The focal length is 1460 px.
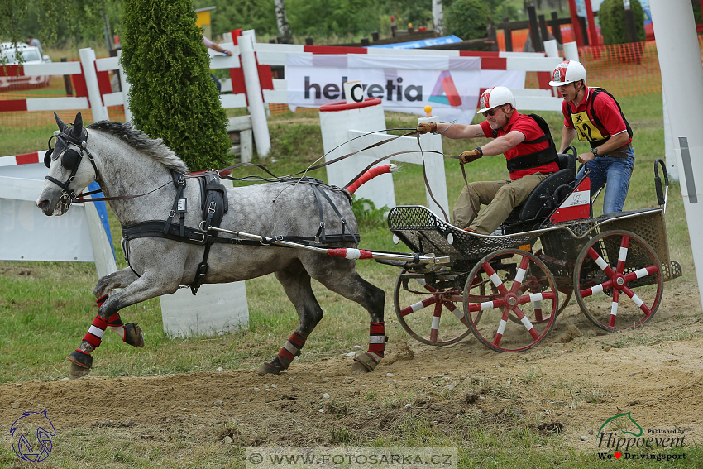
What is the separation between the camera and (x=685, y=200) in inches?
337

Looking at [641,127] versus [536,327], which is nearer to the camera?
[536,327]

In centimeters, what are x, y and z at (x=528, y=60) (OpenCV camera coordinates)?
(311, -306, 2577)

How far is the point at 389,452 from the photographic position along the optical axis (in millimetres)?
8742

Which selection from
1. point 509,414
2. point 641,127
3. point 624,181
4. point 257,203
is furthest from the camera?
point 641,127

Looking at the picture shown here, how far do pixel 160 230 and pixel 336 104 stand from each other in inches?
432

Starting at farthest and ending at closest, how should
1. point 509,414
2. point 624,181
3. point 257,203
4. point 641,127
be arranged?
point 641,127 → point 624,181 → point 257,203 → point 509,414

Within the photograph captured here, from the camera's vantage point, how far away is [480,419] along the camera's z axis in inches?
372

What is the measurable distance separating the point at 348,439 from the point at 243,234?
7.78ft

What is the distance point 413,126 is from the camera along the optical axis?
29.0 metres

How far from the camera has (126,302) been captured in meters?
10.9

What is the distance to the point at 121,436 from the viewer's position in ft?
31.8

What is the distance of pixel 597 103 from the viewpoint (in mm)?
13555

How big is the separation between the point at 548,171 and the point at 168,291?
3742 millimetres

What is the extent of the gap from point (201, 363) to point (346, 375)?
1879mm

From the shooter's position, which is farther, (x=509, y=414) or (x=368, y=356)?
(x=368, y=356)

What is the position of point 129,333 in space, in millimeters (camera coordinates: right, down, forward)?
(-1726, 771, 11367)

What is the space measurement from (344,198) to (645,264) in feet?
9.51

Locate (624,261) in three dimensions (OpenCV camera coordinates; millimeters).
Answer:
(2432, 244, 13055)

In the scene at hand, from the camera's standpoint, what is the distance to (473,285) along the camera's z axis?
1283cm

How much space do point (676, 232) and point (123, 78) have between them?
38.2 ft

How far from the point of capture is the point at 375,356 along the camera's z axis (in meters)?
12.4
